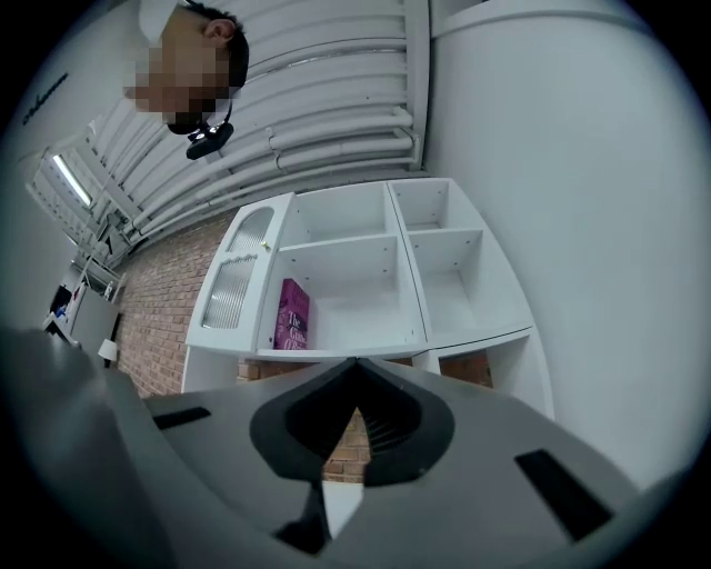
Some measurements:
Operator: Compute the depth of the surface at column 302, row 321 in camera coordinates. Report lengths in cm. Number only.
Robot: 60.6
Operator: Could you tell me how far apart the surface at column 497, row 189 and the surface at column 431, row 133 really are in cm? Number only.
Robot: 85.8
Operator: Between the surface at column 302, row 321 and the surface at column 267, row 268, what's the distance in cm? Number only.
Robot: 24.2
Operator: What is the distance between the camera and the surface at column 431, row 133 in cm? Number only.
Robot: 97.6
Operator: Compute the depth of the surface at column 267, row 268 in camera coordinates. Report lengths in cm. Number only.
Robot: 47.7
